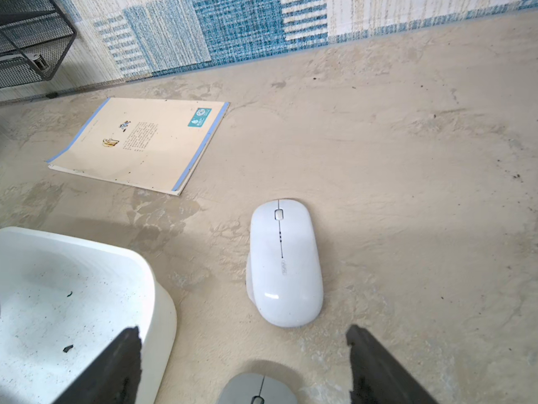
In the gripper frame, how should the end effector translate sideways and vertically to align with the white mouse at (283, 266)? 3.1 cm to the right, 7.1 cm down.
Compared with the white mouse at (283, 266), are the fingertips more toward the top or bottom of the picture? Bottom.
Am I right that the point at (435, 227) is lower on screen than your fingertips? No.
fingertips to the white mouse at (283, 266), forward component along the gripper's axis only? Roughly 11.8 cm.
